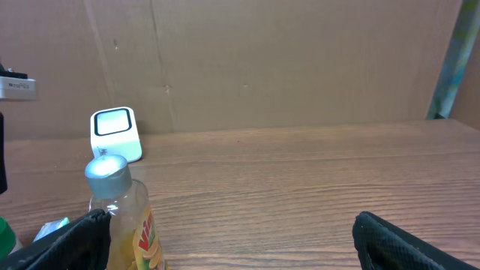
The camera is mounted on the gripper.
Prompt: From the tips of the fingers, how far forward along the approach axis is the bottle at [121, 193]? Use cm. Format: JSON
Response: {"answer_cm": 8.0}

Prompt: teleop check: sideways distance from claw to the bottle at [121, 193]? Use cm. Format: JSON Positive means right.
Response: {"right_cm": -9.2}

